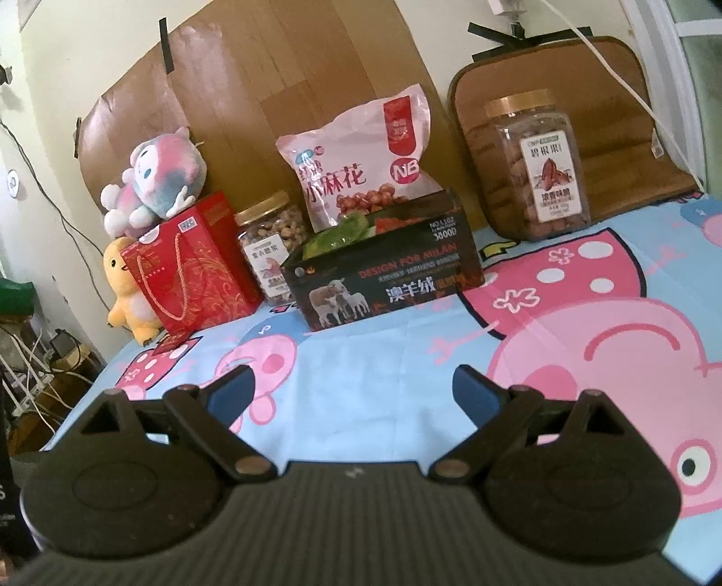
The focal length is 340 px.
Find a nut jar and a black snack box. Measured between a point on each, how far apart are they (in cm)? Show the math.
Nut jar: pixel (535, 135), depth ≈ 29.4 cm
Black snack box: pixel (422, 261), depth ≈ 32.1 cm
Gap across the image ≈ 18.9 cm
Depth gap = 32.1 − 29.4 = 2.7 cm
Total distance = √(gap across the image² + depth gap²) = √(18.9² + 2.7²) = 19.1 cm
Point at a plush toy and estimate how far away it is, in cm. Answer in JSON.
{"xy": [131, 310], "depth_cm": 56.5}
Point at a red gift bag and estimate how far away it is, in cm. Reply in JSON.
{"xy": [189, 267], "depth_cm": 48.6}
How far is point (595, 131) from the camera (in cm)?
37.4
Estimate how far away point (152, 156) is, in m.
0.445
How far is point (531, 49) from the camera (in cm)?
35.0
